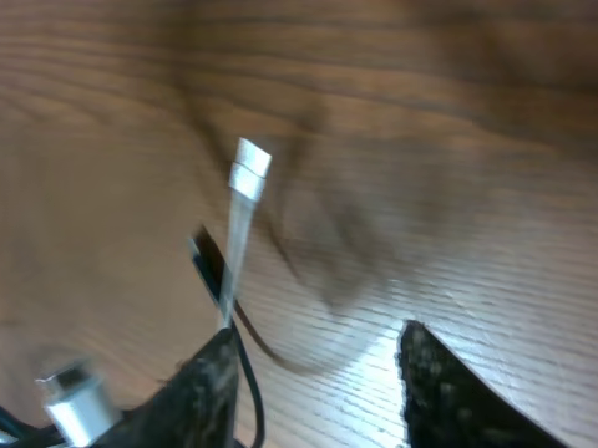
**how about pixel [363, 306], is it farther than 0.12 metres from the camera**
yes

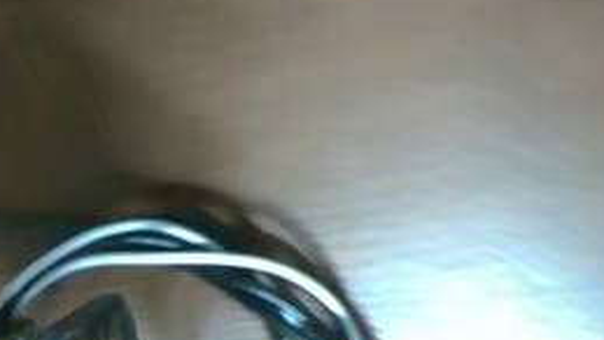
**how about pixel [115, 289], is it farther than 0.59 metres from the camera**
no

